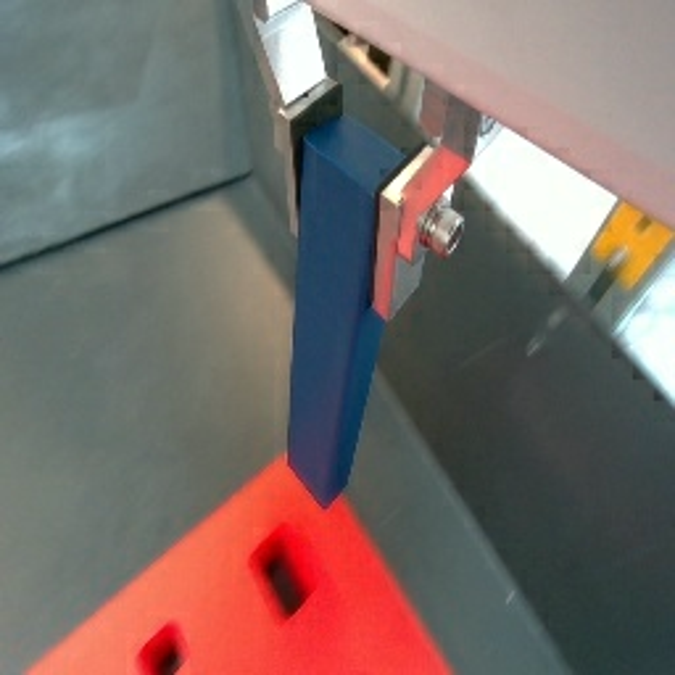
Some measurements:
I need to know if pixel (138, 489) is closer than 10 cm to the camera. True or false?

false

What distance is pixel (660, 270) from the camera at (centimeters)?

It's roughly 28.0 cm from the lens.

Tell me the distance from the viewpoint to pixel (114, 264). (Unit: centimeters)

Somewhere near 38.7 cm.

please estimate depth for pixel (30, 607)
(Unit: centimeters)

Estimated at 25.3 cm.

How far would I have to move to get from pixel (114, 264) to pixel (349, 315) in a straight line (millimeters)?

The distance is about 325 mm.

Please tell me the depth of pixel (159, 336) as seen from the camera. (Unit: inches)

14.1 in, roughly.

